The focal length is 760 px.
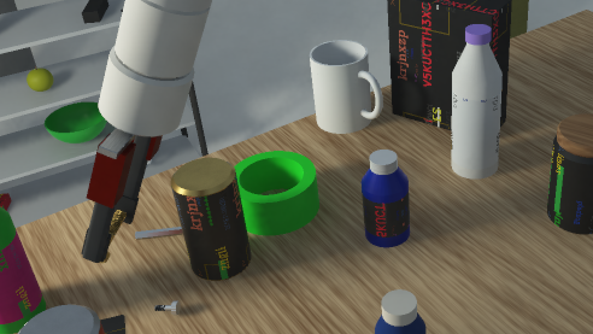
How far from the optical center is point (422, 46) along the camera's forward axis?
39.06 inches

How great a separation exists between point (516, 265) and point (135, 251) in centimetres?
43.0

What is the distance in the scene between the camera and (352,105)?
103.6 cm

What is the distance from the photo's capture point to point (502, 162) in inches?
37.91

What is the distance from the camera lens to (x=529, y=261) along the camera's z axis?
808 millimetres

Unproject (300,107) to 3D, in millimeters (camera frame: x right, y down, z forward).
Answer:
(15, -194, 2514)

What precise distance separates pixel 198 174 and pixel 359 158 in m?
0.277

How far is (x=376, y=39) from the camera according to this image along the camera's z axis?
9.451 feet

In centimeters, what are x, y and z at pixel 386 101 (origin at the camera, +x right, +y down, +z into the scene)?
(13.3, -9.6, 111.9)

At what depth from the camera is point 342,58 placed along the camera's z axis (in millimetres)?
1078

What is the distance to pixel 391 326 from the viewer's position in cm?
63.8

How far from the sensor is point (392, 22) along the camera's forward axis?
100.3cm

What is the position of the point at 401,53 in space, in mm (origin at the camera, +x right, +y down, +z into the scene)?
(142, -154, 1020)

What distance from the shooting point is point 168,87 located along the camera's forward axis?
55.6 cm

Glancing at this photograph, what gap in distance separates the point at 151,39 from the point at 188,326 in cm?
36.1
